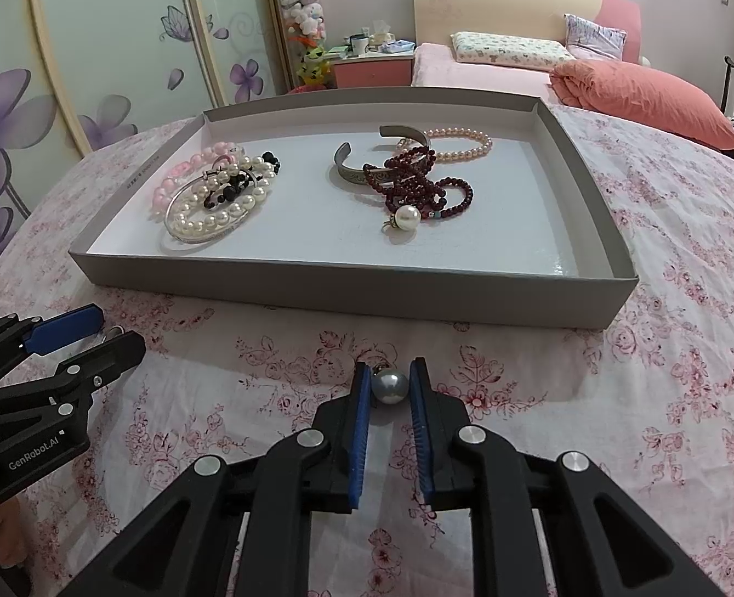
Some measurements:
From this vantage point, how far off is the spot at pixel (120, 361) in centimetres? Leave out the unit.
13.5
Estimate the camera's range to the spot at pixel (624, 388). In centimetres, please. Leave out the unit.
10.9
I'd like the distance from the camera to the spot at pixel (380, 44). In centimetres, please. Leave out the unit.
157.1
in the picture how much farther away the spot at pixel (261, 61) is than the spot at pixel (263, 257)
In centimetres, please. Leave out the unit.
139.1
Is the separation between the spot at pixel (536, 491) and the camera under 9 centimetres?
yes
